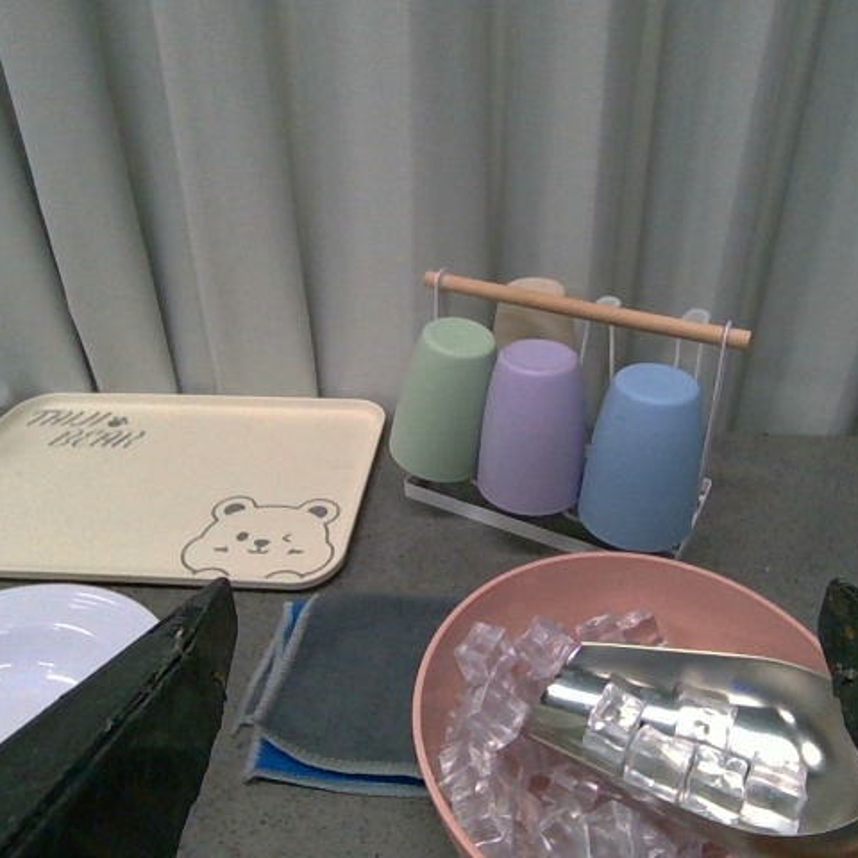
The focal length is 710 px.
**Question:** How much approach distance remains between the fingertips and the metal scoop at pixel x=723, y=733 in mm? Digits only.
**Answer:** 126

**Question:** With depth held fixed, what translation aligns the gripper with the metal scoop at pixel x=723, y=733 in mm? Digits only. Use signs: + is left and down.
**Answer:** (-108, 196)

